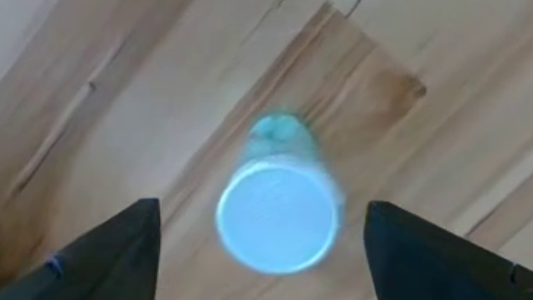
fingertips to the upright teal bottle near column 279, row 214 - 0.1 in
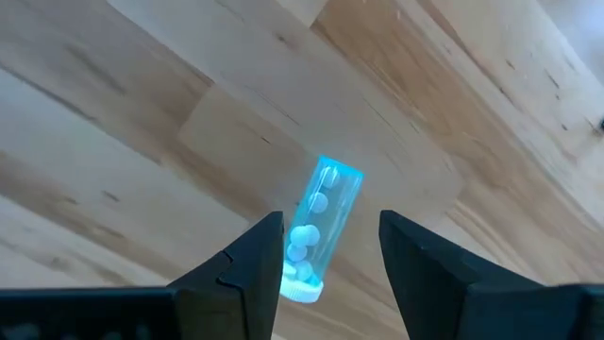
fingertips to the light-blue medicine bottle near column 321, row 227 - 1.5 in
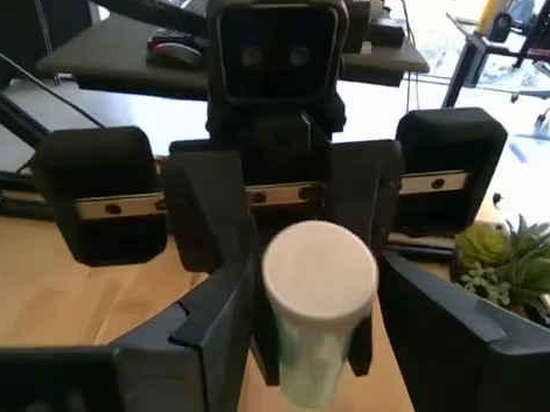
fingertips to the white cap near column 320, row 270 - 0.9 in
